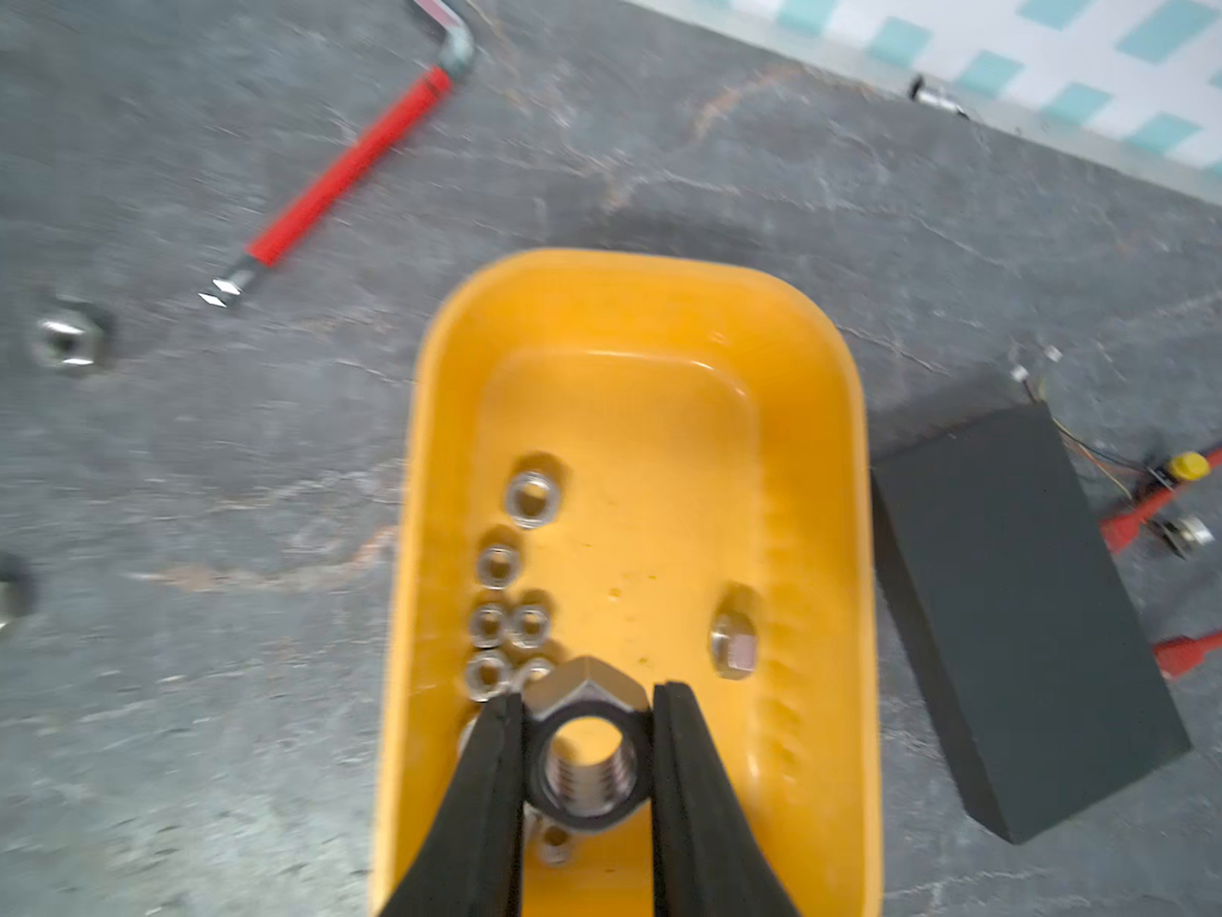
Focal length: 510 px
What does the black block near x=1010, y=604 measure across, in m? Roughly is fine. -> 0.11 m.
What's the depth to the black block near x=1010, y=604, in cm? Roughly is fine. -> 23 cm.
